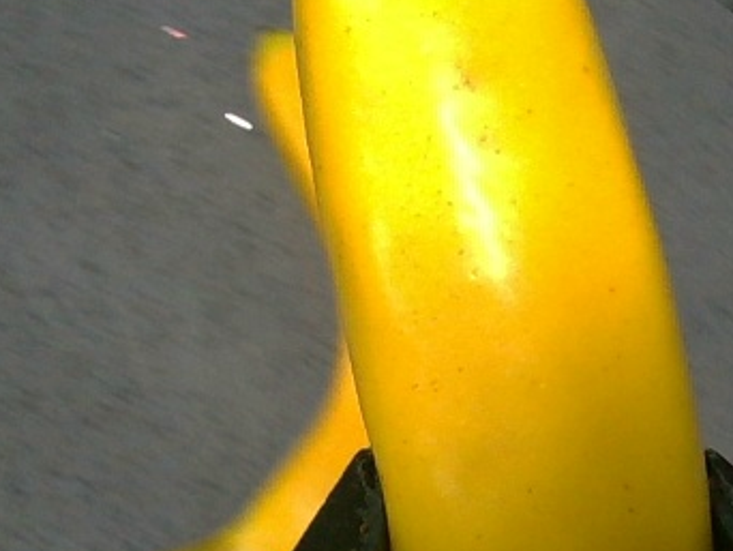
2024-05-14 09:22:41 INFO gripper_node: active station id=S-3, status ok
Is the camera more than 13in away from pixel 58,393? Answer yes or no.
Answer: No
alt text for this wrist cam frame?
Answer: A shiny yellow object fills much of the view between dark gripper tips, with another curved yellow one behind it on a grey surface.
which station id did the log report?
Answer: The log gives the station id as S-3.
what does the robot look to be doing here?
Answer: picking up fruit
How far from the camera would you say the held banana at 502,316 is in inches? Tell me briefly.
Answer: Relative to the camera, the held banana at 502,316 sits at a depth of 3in.
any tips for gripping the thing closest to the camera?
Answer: Use a light, even grip so the smooth skin doesn't bruise or slip.
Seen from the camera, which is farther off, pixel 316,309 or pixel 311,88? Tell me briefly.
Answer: In this photo, of pixel 316,309 and pixel 311,88, the more distant one is pixel 316,309.
